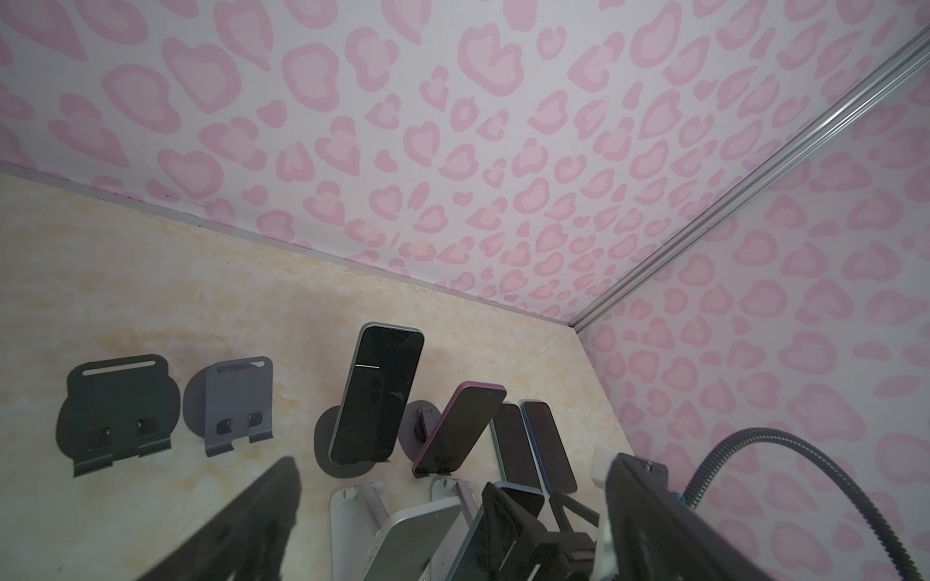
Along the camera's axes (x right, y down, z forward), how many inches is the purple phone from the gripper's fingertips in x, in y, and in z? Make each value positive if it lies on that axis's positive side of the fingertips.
(1.1, 2.8, 11.5)
